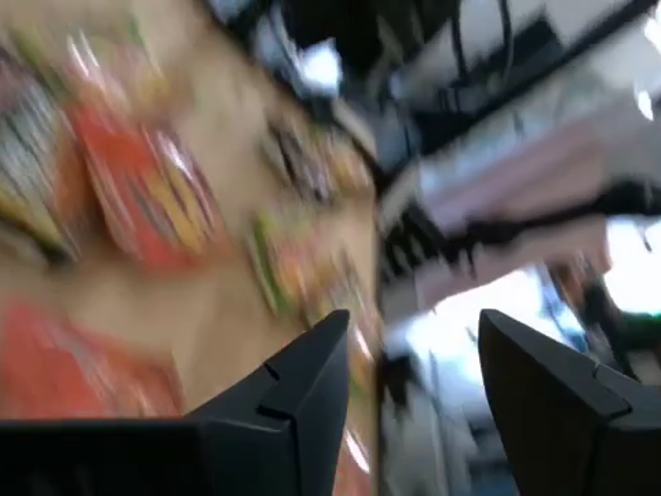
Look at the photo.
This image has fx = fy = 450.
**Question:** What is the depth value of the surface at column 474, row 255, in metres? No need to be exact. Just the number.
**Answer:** 1.00

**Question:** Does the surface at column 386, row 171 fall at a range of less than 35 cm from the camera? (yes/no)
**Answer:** No.

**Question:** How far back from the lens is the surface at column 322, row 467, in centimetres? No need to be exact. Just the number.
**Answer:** 8

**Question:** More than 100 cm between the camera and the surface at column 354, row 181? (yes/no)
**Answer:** No.

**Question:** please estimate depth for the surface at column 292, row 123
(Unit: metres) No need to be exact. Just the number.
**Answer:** 0.74

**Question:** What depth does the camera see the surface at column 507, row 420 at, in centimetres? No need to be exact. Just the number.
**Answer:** 8

